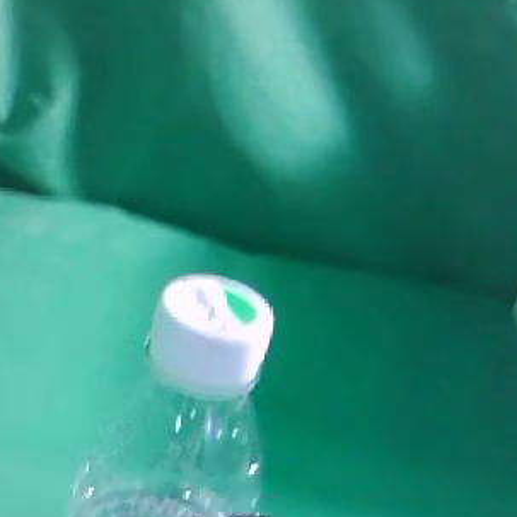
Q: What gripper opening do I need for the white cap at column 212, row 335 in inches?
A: Approximately 1.3 in.
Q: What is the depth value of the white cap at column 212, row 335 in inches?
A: Approximately 8.6 in.
